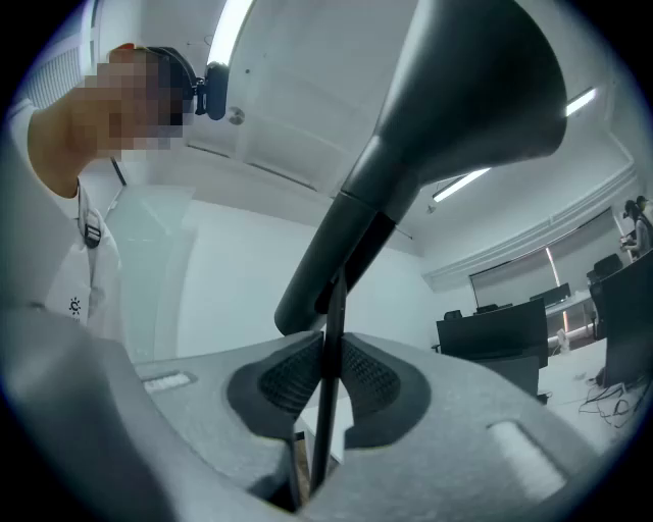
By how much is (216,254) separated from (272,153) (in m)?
1.795

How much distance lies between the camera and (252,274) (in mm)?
1414

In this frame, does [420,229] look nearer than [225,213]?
No

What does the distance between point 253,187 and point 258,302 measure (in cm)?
167.3

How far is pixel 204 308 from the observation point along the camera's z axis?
42.32 inches

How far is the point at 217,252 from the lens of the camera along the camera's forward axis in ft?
4.323

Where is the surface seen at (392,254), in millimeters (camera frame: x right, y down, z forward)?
(1191, -45, 2755)

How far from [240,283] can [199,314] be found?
45.4 cm

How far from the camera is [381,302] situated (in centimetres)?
209.8

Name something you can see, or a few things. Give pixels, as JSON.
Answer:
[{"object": "shade", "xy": [459, 103]}, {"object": "pole", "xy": [334, 317]}]

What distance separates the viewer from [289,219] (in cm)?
212.2

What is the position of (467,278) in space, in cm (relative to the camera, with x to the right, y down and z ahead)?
(300.8, 47.8, 264.4)

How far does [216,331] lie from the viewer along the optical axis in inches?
41.49

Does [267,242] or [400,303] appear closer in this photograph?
[267,242]

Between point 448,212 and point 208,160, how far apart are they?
4736mm

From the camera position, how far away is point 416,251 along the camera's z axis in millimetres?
3605

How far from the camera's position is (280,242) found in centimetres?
172.0

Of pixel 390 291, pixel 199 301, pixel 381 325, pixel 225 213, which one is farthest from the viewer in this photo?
pixel 390 291
